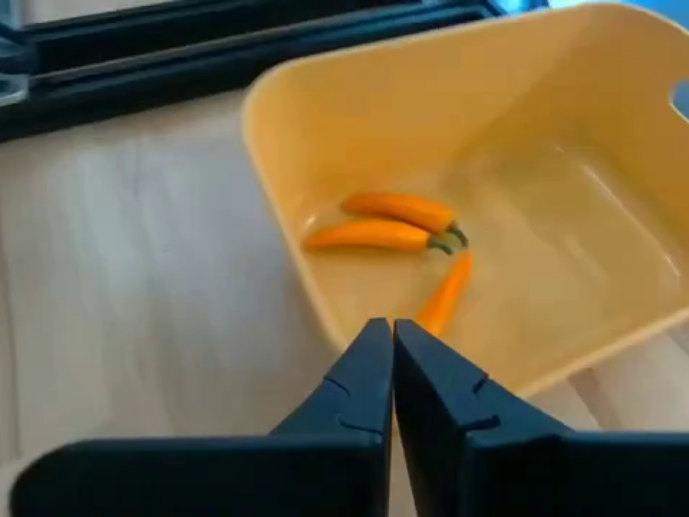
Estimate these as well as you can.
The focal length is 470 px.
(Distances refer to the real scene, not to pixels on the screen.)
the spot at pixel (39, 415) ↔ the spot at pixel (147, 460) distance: 7.3 inches
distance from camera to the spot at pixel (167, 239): 8.9 inches
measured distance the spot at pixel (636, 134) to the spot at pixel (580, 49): 2.0 inches
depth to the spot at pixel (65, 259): 8.6 inches
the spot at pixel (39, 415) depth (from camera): 7.1 inches
